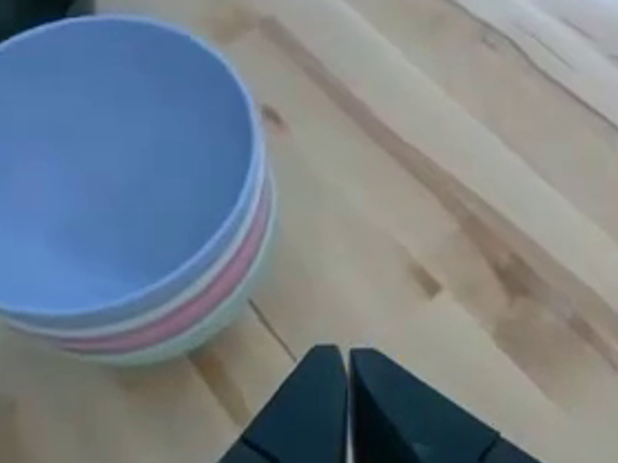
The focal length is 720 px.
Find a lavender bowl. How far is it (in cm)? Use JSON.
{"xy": [80, 158], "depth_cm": 36.9}
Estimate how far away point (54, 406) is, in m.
0.388
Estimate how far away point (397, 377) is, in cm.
9.3
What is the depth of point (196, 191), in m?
0.365
